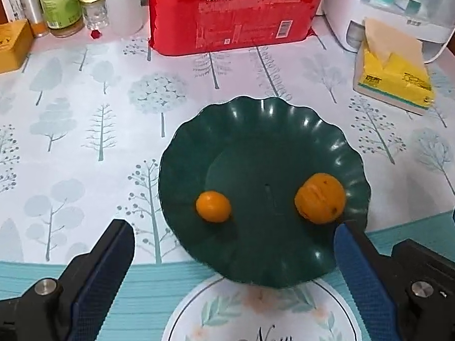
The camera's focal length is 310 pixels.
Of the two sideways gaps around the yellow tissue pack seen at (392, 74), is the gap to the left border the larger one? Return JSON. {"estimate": "yes"}
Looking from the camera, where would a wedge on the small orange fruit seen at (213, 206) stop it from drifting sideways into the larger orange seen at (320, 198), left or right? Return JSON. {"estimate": "right"}
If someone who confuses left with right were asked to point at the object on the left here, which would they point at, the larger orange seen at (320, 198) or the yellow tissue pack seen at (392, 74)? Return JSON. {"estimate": "the yellow tissue pack"}
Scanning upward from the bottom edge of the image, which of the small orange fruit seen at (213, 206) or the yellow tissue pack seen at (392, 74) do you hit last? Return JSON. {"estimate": "the yellow tissue pack"}
